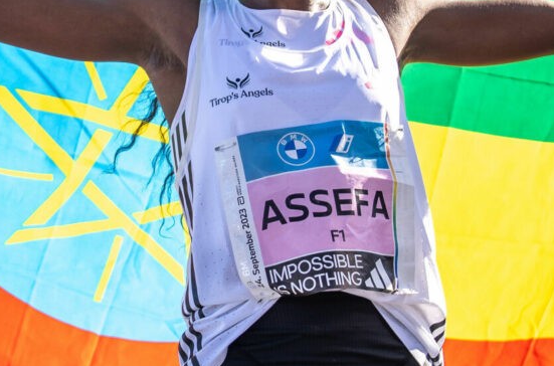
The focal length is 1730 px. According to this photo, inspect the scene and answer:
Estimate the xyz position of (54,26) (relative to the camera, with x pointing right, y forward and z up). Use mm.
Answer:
(-402, 3121, 283)

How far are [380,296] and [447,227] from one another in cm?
143

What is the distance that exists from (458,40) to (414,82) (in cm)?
108

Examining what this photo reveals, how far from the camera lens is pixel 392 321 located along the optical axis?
297 centimetres

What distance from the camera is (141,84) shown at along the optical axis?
166 inches

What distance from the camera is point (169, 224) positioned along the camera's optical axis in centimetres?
417

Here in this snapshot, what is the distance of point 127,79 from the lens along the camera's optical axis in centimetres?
423

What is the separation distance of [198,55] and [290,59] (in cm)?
16

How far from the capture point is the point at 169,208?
4.17 meters

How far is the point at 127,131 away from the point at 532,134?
1030 millimetres

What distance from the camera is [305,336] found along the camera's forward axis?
9.54 feet

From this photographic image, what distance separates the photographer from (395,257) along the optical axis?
9.78ft

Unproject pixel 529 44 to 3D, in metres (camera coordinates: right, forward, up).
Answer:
(0.50, 3.42, 0.27)

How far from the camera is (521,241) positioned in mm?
4309

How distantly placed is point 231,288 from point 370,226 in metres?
0.26

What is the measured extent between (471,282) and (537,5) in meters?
1.06

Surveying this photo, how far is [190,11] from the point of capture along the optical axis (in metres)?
3.16

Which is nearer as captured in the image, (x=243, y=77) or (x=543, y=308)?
(x=243, y=77)

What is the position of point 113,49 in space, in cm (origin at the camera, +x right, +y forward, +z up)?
(-30, 317, 24)

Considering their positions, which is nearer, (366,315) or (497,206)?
(366,315)

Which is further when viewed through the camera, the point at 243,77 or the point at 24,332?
the point at 24,332
